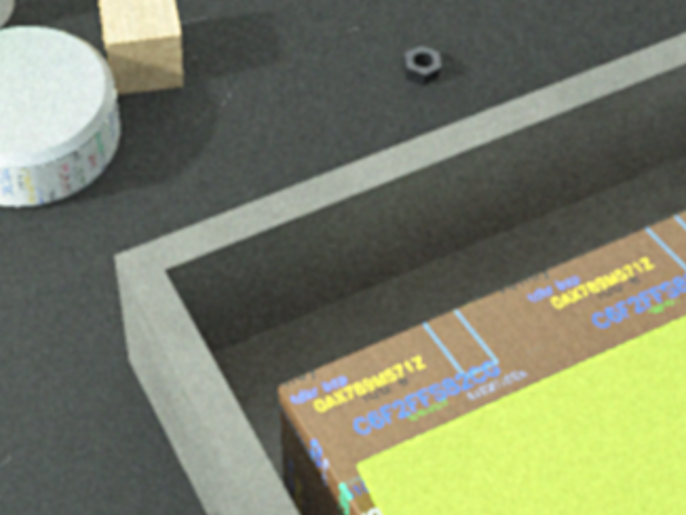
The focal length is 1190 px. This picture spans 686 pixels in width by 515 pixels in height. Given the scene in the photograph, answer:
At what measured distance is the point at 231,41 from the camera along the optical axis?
593mm

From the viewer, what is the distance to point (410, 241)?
0.50 meters

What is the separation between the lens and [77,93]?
0.52 m

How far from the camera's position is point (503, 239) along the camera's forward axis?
1.739 feet

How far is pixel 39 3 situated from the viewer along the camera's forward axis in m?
0.60
